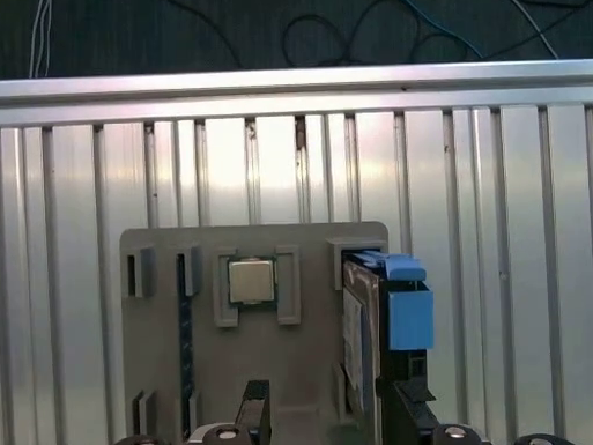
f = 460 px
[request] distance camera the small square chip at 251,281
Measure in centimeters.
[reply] 34.1 cm.
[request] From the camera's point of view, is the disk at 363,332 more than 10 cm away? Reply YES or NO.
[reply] YES.
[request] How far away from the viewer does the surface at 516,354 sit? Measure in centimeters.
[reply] 36.5 cm.
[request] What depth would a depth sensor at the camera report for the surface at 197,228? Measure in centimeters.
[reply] 35.5 cm.
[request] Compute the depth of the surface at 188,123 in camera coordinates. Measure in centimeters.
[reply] 36.3 cm.
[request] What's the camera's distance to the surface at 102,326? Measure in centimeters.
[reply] 35.9 cm.
